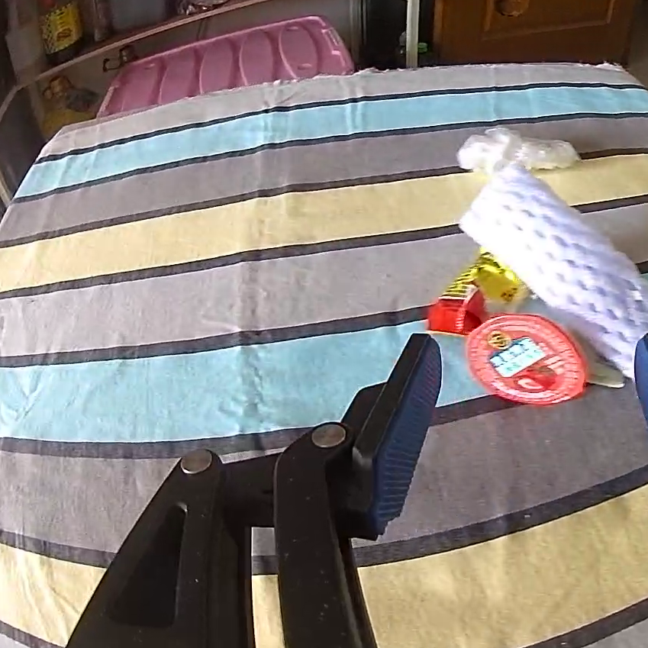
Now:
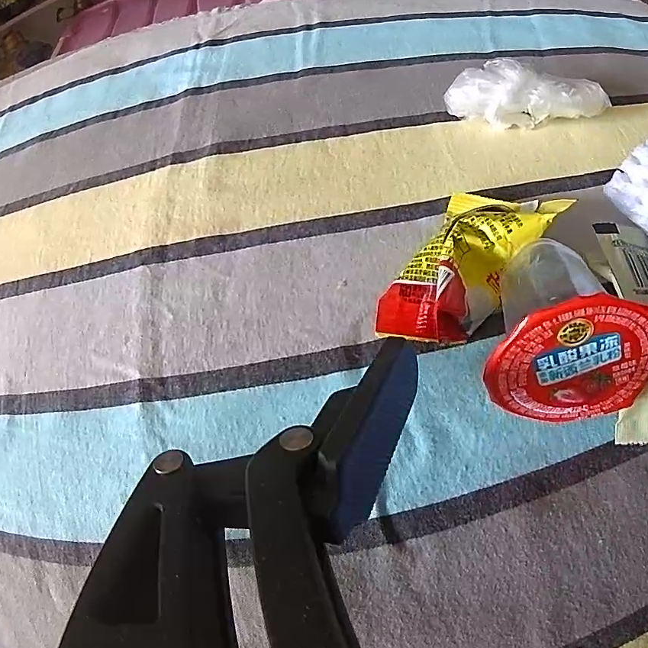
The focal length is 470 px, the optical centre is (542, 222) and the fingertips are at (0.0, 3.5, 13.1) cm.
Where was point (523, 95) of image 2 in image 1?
[512, 154]
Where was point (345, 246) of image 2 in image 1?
[388, 253]
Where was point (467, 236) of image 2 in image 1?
[487, 266]
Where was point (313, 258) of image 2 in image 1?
[366, 260]
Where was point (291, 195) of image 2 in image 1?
[350, 220]
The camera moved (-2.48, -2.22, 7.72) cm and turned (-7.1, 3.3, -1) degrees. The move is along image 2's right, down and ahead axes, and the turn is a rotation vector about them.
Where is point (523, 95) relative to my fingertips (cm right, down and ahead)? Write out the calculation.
Same point in image 1: (512, 154)
Lens distortion: small
Without the rotation = (512, 154) rotated by (7.1, -3.3, 1) degrees = (485, 92)
Parallax in x = 485 - 523 = -38 px
Pixels from centre = 485 - 542 = -57 px
Depth = (focal length * move right - pixels from centre * move ahead) / parallax = (470 * (-2.48) - (-57) * 7.72) / (-38) = (-1165.6 - (-440.04)) / (-38) = -725.56 / (-38) = 19.1 cm
Right of the camera = (x - centre x) * depth / focal length = (523 - 542) * 19.1 / 470 = -0.8 cm
Down from the camera = (y - centre y) * depth / focal length = (95 - 222) * 19.1 / 470 = -5.2 cm
From the fingertips = (right, down, depth) - fingertips = (-0.8, -5.2, 19.1) - (0.0, 3.5, 13.1) = (-0.8, -8.7, 6.0) cm
Is that point where the fingertips would close? no
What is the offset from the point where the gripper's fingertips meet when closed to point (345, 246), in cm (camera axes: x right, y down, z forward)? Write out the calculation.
Same point in image 1: (388, 253)
Lens distortion: small
Without the rotation = (388, 253) rotated by (7.1, -3.3, 1) degrees = (357, 192)
Parallax in y = 192 - 246 = -54 px
Pixels from centre = 192 - 222 = -30 px
Depth = (focal length * move down - pixels from centre * move ahead) / parallax = (470 * (-2.22) - (-30) * 7.72) / (-54) = (-1043.4 - (-231.6)) / (-54) = -811.8 / (-54) = 15.0 cm
Right of the camera ≈ -6.7 cm
Down from the camera ≈ 0.8 cm
From the fingertips = (right, down, depth) - fingertips = (-6.7, 0.8, 15.0) - (0.0, 3.5, 13.1) = (-6.7, -2.7, 1.9) cm
Is that point where the fingertips would close? no
